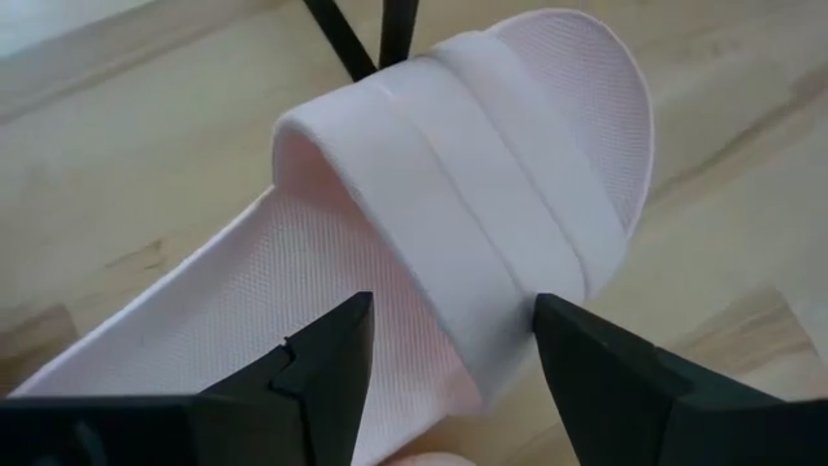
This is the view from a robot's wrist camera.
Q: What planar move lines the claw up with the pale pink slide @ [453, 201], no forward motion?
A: Jog 1 mm to the left and 27 mm up.
